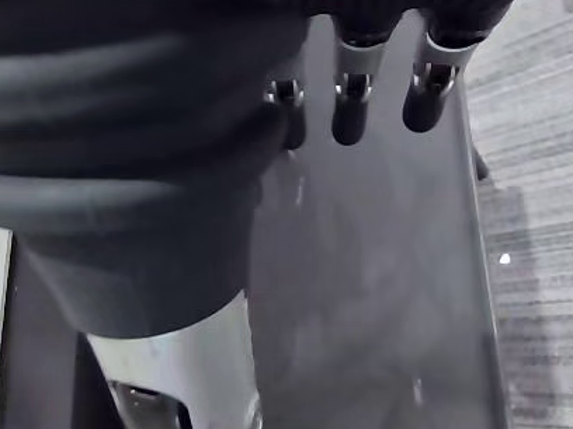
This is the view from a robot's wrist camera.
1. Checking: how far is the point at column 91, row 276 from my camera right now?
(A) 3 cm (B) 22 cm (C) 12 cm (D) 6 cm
D
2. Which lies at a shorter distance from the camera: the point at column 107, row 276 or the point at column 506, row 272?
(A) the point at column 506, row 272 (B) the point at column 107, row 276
B
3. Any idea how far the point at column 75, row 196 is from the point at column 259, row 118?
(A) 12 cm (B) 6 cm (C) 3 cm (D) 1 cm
C
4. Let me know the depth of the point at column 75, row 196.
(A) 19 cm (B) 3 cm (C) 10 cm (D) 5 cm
D
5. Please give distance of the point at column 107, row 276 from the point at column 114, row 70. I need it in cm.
3 cm.
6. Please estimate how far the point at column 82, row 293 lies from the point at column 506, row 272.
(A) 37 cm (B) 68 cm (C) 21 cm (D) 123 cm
B
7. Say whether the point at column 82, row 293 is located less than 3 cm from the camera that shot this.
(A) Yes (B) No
B
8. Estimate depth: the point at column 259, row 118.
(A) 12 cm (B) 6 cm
B
